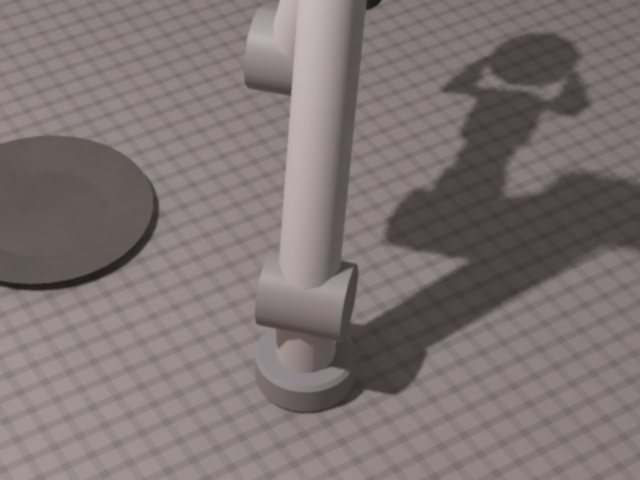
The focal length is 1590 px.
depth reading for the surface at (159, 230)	1.7 m
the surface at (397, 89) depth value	1.8 m
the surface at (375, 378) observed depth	1.5 m
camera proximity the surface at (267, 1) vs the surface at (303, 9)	the surface at (303, 9)
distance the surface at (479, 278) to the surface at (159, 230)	0.3 m
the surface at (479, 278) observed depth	1.6 m
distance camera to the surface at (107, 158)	1.7 m
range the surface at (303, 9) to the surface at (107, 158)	0.5 m
